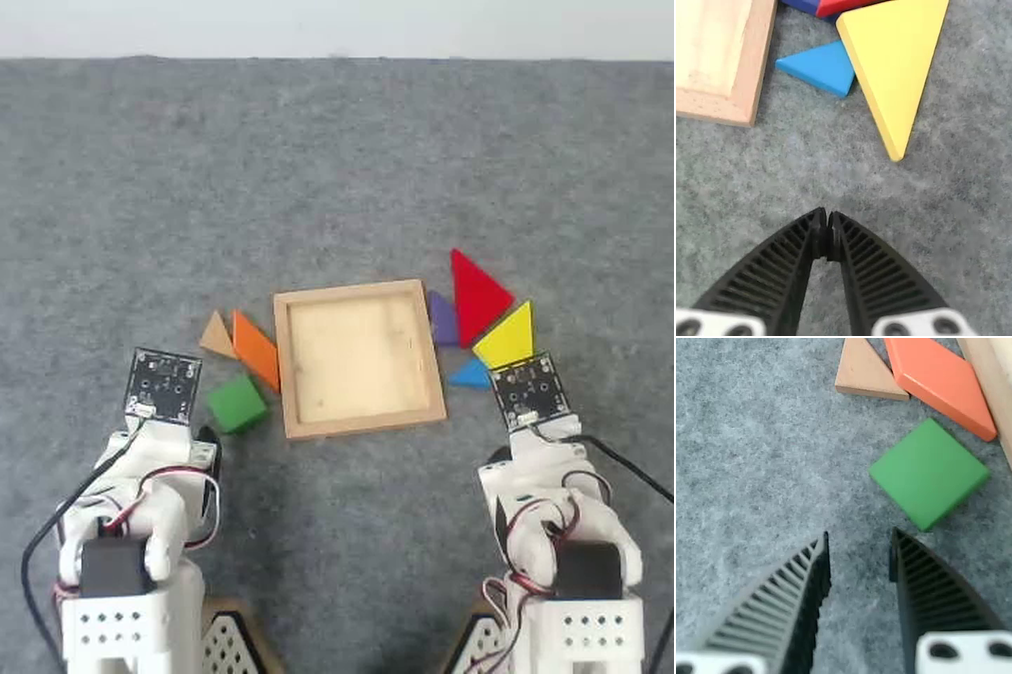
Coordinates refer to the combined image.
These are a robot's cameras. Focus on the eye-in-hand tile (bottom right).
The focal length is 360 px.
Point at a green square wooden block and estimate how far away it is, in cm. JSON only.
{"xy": [929, 473], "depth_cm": 13.6}
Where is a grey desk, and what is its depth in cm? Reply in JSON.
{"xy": [709, 453], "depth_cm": 16.6}
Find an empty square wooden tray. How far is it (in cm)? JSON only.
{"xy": [1009, 446], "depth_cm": 14.0}
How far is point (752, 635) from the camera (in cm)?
8.1
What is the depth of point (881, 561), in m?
0.147
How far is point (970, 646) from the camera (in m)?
0.074
